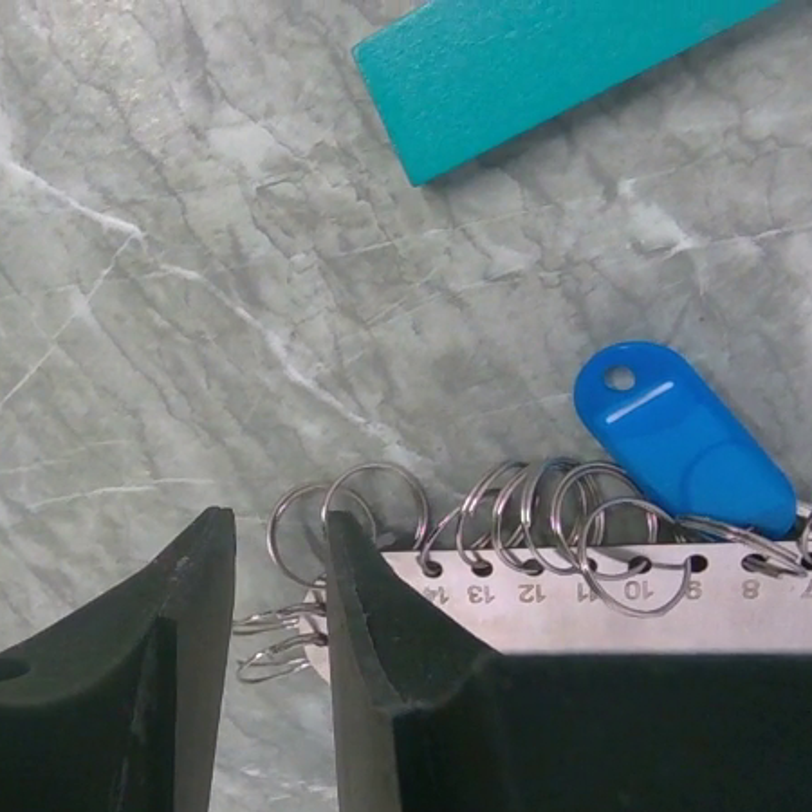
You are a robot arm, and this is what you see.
From the blue-tagged key located at [654, 414], is the teal block located at [479, 67] down or up in the frame?
up
In which horizontal direction in the image should the gripper be moved to increase its clearance from the blue-tagged key located at [654, 414]?
left
I'm trying to figure out the layout here. Is the blue-tagged key located at [654, 414] on the left or the right of the teal block located at [479, 67] in the photo?
right
